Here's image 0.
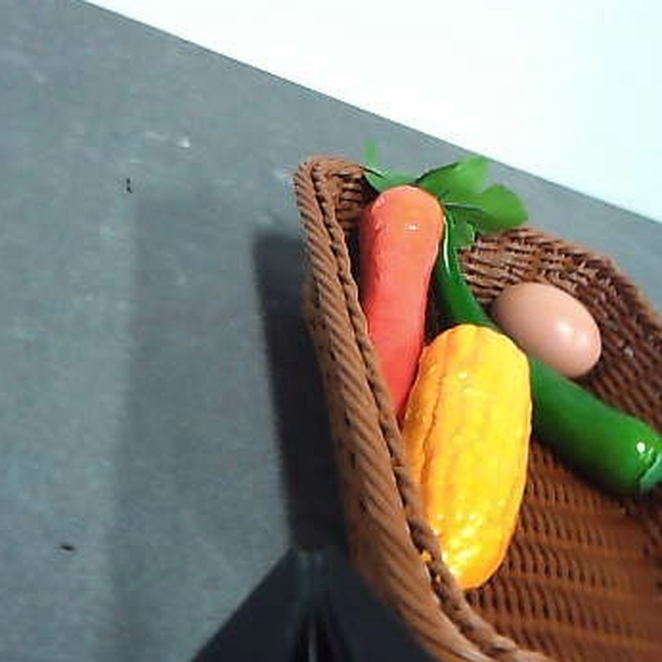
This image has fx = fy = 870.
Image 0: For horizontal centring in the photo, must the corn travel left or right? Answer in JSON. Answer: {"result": "left"}
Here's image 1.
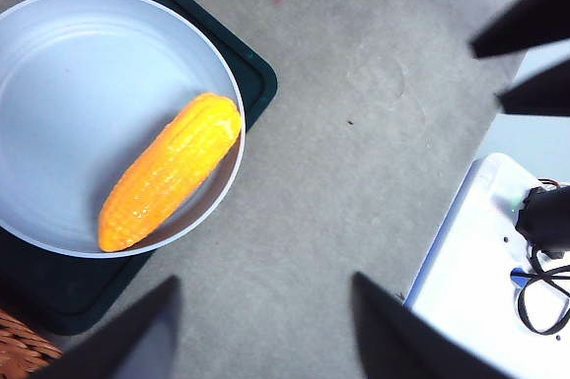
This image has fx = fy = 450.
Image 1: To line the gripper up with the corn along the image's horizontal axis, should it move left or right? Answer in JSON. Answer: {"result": "left"}
